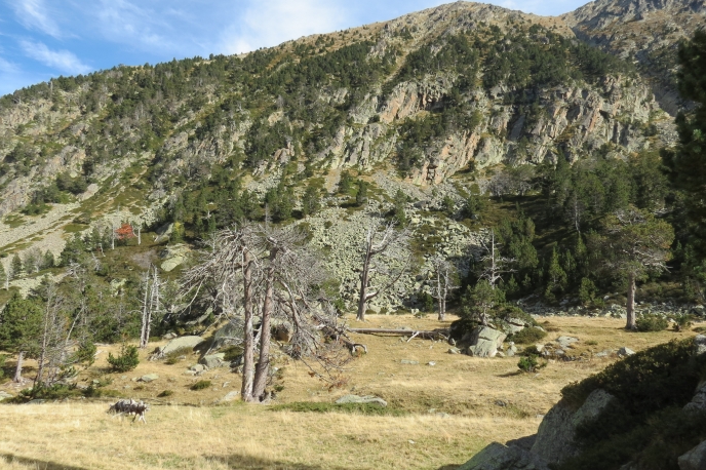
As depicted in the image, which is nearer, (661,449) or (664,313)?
(661,449)

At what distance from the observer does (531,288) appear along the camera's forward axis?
185 ft

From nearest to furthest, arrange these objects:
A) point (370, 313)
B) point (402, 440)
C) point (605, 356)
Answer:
point (402, 440), point (605, 356), point (370, 313)

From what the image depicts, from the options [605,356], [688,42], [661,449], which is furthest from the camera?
[605,356]

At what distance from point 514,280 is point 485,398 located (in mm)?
42995

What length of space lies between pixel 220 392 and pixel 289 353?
899cm

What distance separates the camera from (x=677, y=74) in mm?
8701

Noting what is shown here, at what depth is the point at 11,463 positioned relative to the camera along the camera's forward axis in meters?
8.38

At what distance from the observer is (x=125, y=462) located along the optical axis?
9.06m

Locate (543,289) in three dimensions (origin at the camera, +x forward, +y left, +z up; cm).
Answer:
(5372, -2716, -787)

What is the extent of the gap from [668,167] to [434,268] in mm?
49684

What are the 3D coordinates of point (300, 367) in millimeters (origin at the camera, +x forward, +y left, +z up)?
(27037, 3747, -9477)

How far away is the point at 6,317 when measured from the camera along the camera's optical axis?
30.5 meters

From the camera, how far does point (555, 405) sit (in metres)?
8.74

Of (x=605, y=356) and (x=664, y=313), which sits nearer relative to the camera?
(x=605, y=356)

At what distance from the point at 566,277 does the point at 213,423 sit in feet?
167

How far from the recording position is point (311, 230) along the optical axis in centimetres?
7848

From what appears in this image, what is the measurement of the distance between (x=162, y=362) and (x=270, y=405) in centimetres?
2040

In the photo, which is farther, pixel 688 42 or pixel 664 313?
pixel 664 313

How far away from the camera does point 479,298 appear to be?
99.3 feet

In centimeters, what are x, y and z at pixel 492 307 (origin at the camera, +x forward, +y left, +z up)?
(3171, -1170, -610)

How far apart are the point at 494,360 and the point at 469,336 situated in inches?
188

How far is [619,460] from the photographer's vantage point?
5399 mm
